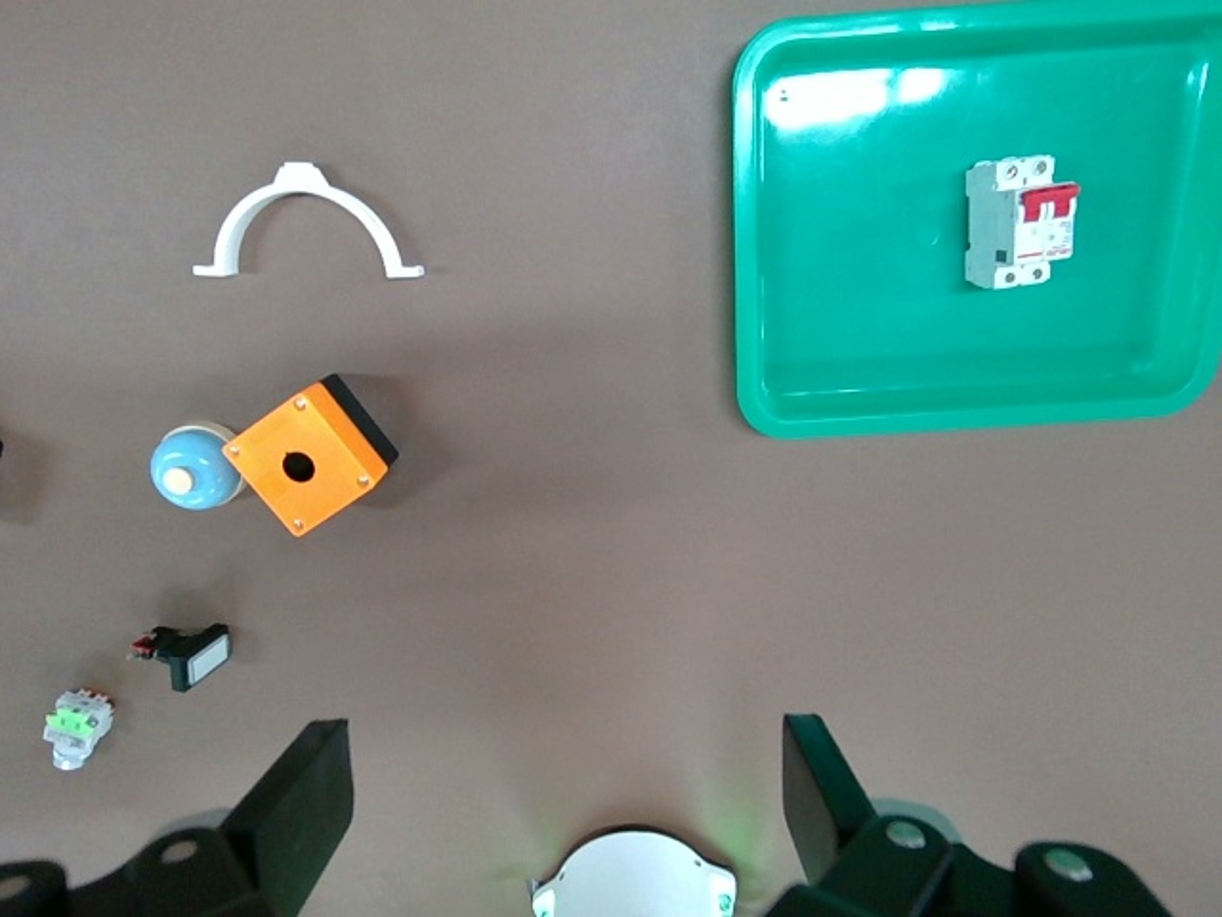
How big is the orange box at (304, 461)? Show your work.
Physical span ≈ 8.9 cm
Edges: (260, 496), (365, 414)
Span in pixels = √((365 − 260)² + (496 − 414)²) = 133 px
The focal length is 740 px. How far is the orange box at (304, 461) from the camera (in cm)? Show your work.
Depth = focal length × physical span / span in pixels = 740 × 8.9 / 133 = 49.5 cm
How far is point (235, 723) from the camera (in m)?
0.63
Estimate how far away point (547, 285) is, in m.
0.51
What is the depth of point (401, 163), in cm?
48.7
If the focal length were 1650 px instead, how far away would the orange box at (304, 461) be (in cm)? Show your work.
Depth = focal length × physical span / span in pixels = 1650 × 8.9 / 133 = 110.4 cm
